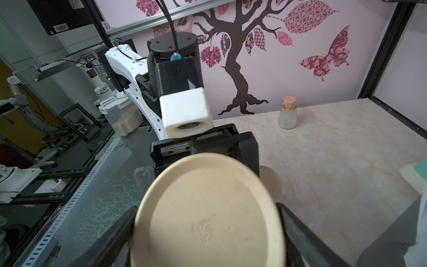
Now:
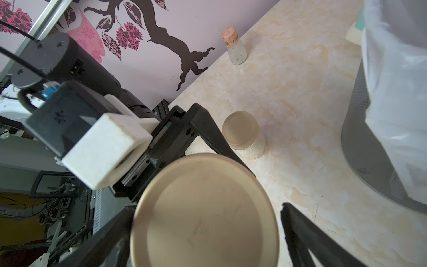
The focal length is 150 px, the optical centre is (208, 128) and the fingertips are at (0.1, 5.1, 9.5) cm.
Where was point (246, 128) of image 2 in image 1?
[272, 186]
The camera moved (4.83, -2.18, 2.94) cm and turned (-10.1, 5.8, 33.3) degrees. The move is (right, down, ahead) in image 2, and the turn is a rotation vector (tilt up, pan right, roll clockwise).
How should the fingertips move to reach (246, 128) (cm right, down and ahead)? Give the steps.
Same point in image 1: (272, 186)
Lens distortion: small, but non-square pixels can throw off triangulation
Depth by eye ≈ 32.6 cm
Right of the camera = (x - centre x) · depth / focal length = (246 - 208) · 32.6 / 150 = 8.3 cm
Down from the camera = (y - centre y) · depth / focal length = (128 - 128) · 32.6 / 150 = 0.0 cm
Offset = (right, down, depth) - fingertips = (8.3, 0.0, 32.6) - (0.1, 5.1, 9.5) = (8.2, -5.1, 23.1) cm
Between the fingers? no
